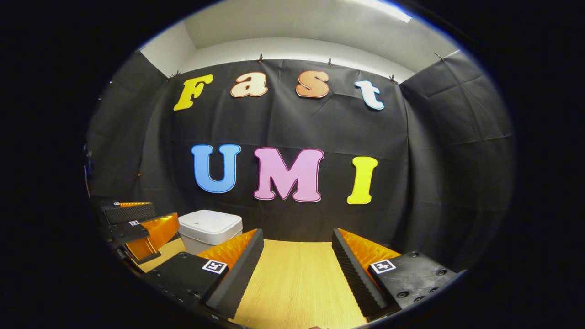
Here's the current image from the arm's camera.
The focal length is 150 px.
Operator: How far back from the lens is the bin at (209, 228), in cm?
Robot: It's about 33.6 cm away.
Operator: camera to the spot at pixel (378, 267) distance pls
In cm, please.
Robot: Approximately 5.6 cm.
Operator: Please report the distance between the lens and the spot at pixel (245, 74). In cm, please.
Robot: Maybe 73.0 cm.
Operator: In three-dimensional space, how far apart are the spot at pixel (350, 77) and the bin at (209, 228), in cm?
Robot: It's about 115.8 cm.
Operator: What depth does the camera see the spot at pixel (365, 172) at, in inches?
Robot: 29.0 in.
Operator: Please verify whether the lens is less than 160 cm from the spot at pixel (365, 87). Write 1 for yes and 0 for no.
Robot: 1
